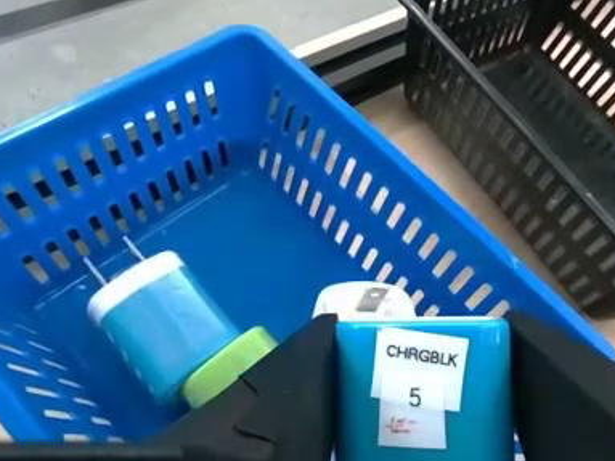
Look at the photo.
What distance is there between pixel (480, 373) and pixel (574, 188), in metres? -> 0.100
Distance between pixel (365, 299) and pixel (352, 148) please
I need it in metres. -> 0.045
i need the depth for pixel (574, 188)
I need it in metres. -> 0.153
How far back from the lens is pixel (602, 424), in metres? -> 0.062
